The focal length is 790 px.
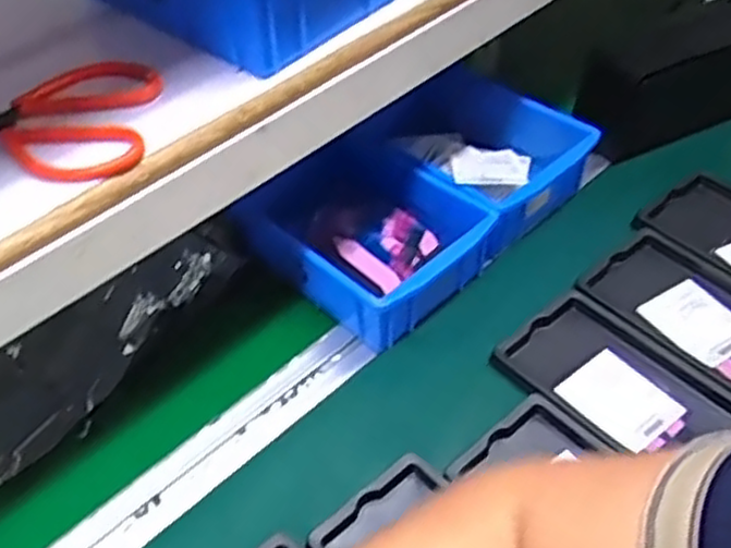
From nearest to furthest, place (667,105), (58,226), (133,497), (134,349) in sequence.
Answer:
(58,226)
(133,497)
(134,349)
(667,105)

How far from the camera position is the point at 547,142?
0.706 m

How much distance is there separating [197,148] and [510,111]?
374 mm

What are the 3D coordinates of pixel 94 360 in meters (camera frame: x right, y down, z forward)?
(-0.199, 0.063, 0.569)

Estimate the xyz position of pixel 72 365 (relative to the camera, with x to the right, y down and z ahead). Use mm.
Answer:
(-216, 67, 570)

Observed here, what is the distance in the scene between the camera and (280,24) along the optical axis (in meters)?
0.426

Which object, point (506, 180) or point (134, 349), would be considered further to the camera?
point (506, 180)

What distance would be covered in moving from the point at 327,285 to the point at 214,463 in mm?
152

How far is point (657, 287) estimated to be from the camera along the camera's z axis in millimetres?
626

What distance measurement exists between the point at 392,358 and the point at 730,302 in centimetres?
25.8

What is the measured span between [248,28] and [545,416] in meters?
0.316

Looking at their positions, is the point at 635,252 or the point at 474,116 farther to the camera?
the point at 474,116

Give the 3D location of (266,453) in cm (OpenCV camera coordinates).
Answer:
(-7.0, 12.6, 55.1)

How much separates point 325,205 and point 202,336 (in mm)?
146

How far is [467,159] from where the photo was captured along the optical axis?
0.670 metres

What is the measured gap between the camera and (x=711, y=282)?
624 mm

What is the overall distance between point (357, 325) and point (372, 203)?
12.1cm

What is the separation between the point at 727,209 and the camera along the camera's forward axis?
677 millimetres

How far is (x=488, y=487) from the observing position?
1.190 feet

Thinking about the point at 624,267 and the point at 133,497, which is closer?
the point at 133,497

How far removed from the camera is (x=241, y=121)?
43.0cm

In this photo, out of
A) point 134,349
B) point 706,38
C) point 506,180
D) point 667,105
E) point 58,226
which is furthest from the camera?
point 667,105

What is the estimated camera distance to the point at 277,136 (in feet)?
2.495
